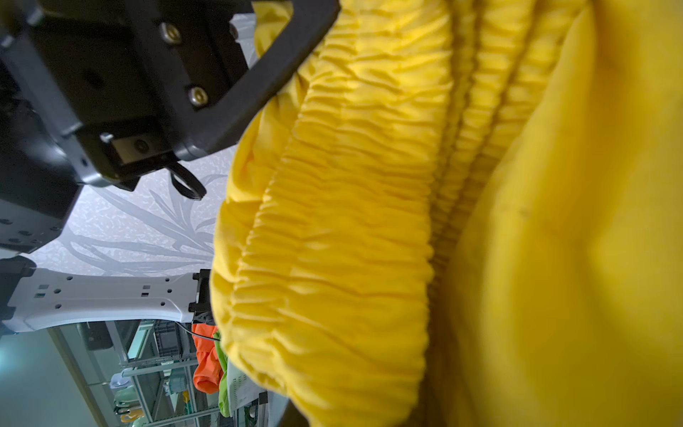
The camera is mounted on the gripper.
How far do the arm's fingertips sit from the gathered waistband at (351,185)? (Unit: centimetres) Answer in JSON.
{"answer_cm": 7}
